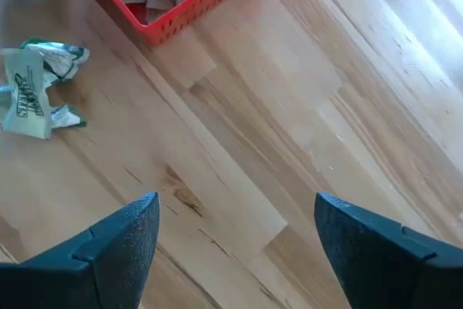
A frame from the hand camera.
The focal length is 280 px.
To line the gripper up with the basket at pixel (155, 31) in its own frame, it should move 2.0 inches left and 2.7 inches up.
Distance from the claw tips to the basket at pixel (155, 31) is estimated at 5.7 inches.
